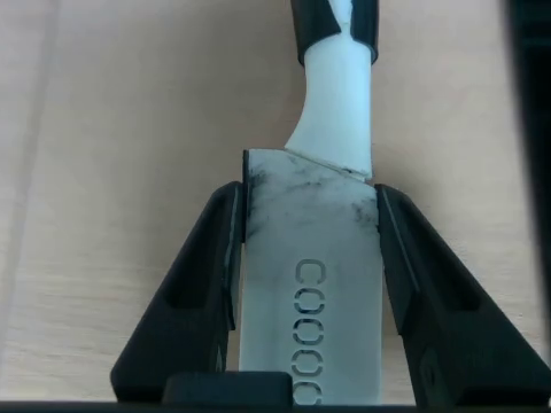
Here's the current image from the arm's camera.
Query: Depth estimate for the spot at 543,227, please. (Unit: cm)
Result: 16.4 cm
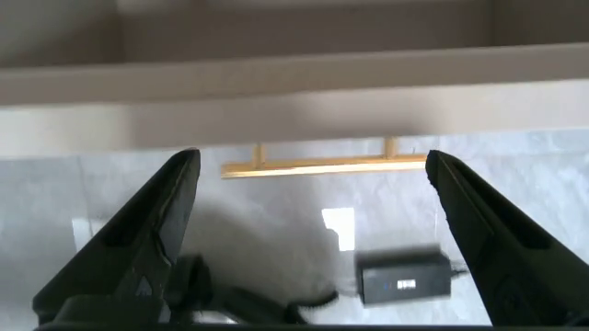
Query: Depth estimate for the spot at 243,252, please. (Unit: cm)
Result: 72.6 cm
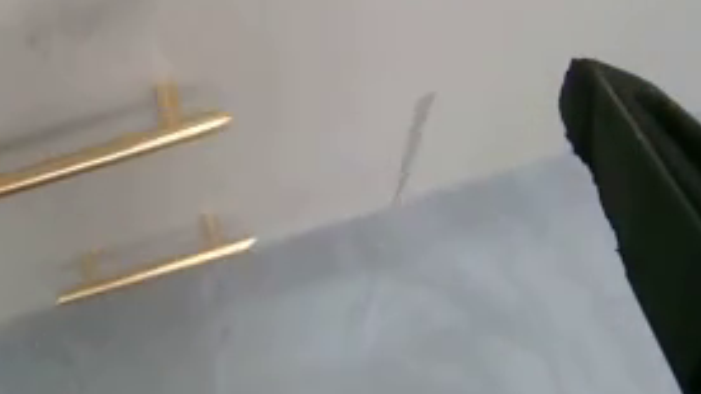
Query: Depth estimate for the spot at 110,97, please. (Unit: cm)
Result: 41.2 cm
